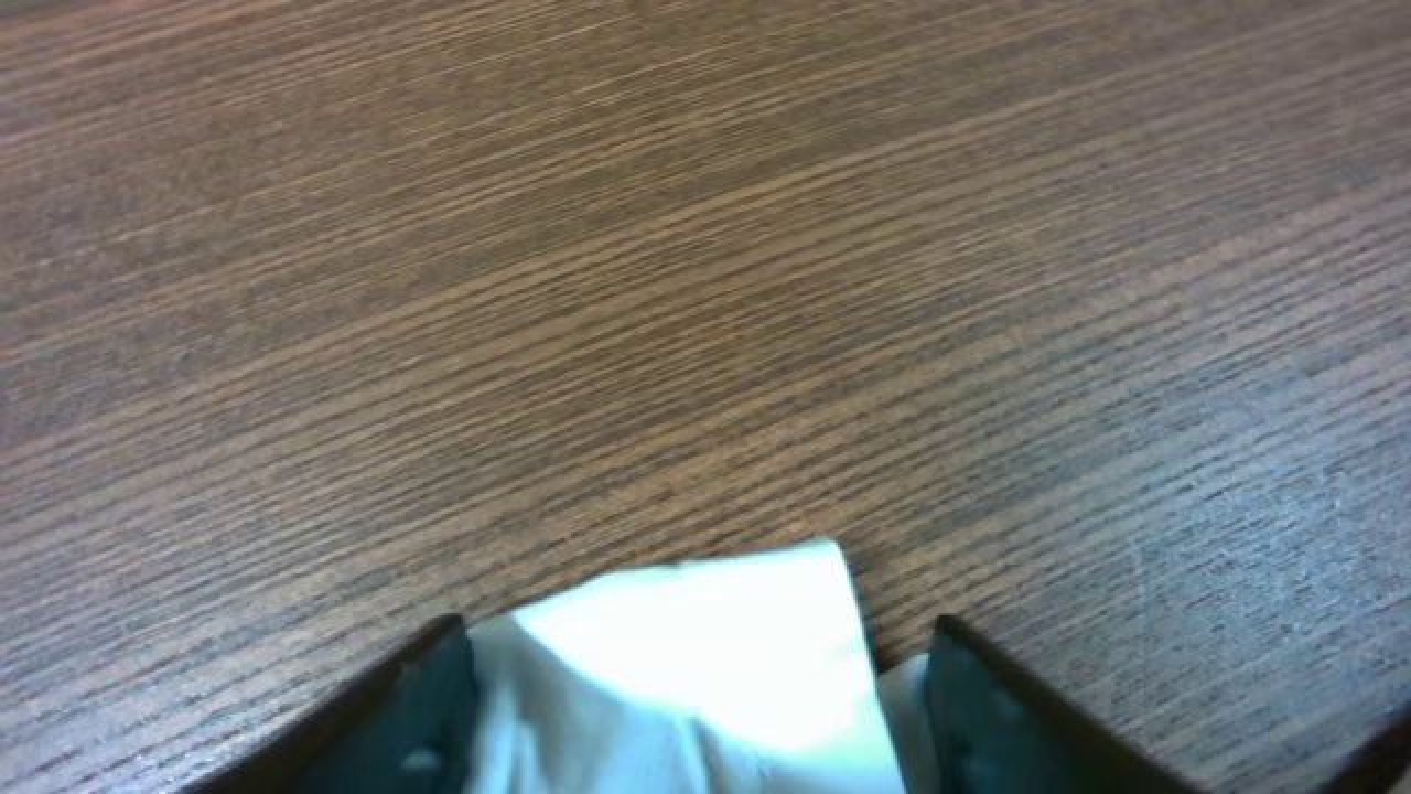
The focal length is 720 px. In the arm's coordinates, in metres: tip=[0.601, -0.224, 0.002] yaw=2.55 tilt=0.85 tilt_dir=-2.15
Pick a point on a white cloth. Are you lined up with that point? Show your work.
White cloth: pixel (677, 680)
Spot straight below the gripper: (699, 652)
Error right in the picture ≈ -0.003 m
Error up in the picture ≈ -0.003 m
Picture right, in the arm's axes = (cos(yaw), sin(yaw)) = (cos(2.55), sin(2.55)) = (-0.830, 0.558)
Picture up, in the arm's axes = (-sin(yaw), cos(yaw)) = (-0.558, -0.830)
Move = error right * picture right + error up * picture up = -0.003 * (-0.830, 0.558) + (-0.003) * (-0.558, -0.830) = (0.004, 0.001) m
New position = tip + move = (0.601, -0.224) + (0.004, 0.001) = (0.605, -0.223) m
Length of the move = sqrt(0.004^2 + 0.001^2) = 0.004 m
Lined up (within 0.02 m)? 0.004 < 0.02, so yes
